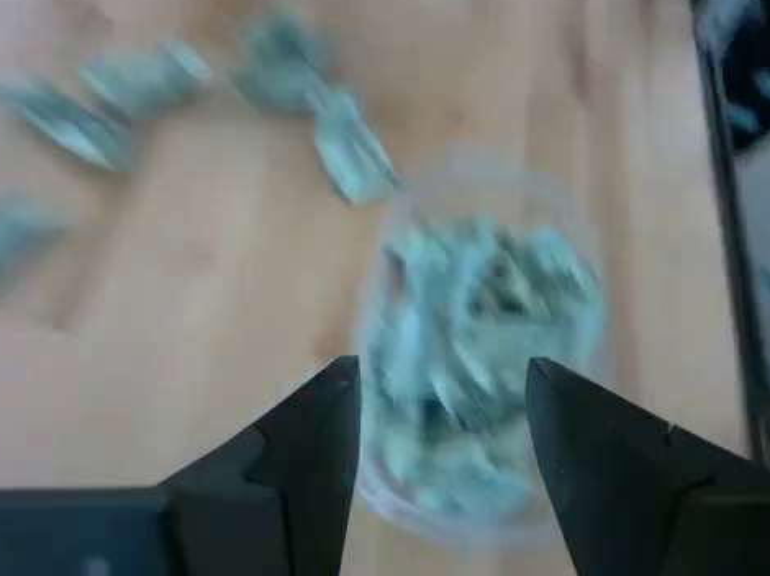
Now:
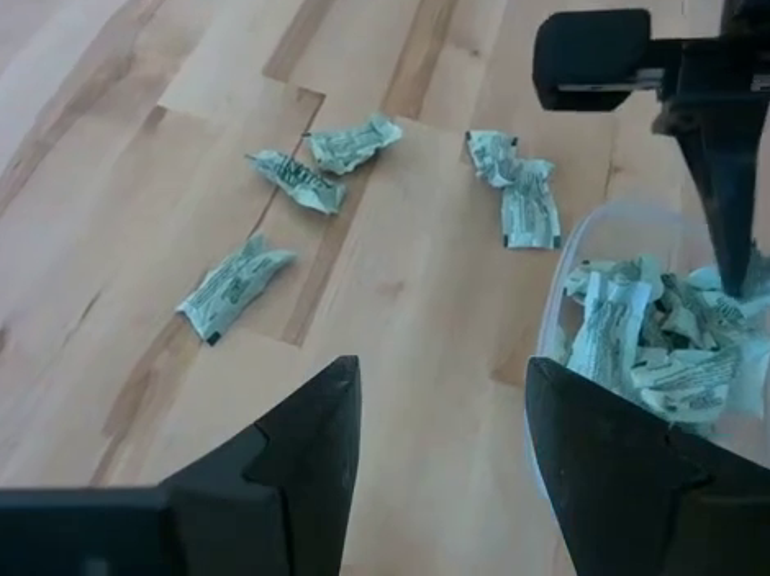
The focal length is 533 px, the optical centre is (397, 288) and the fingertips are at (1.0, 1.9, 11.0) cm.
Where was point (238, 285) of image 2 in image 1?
out of view
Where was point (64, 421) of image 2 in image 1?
out of view
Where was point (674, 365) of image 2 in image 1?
[505, 340]
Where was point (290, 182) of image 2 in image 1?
[51, 121]
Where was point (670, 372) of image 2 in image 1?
[501, 347]
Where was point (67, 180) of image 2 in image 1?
out of view
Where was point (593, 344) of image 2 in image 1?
[419, 317]
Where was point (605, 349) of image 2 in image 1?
[432, 323]
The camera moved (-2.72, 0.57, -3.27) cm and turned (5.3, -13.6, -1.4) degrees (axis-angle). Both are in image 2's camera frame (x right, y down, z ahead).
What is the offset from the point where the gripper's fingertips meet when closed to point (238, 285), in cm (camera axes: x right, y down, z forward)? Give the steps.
Same point in image 1: out of view, so can't triangulate
Depth by eye: about 24.7 cm
Right of the camera = (x - centre x) * depth / focal length = (238 - 397) * 24.7 / 533 = -7.4 cm
Down from the camera = (y - centre y) * depth / focal length = (285 - 288) * 24.7 / 533 = -0.1 cm
From the fingertips = (right, down, depth) - fingertips = (-7.4, -0.1, 24.7) - (1.0, 1.9, 11.0) = (-8.4, -2.0, 13.7) cm
Between the fingers? no
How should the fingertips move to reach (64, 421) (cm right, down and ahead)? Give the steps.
Same point in image 1: out of view, so can't triangulate
Depth by eye: about 22.1 cm
Right of the camera: about -14.0 cm
Down from the camera: about 5.6 cm
From the fingertips = (right, down, depth) - fingertips = (-14.0, 5.6, 22.1) - (1.0, 1.9, 11.0) = (-15.0, 3.7, 11.1) cm
Between the fingers? no
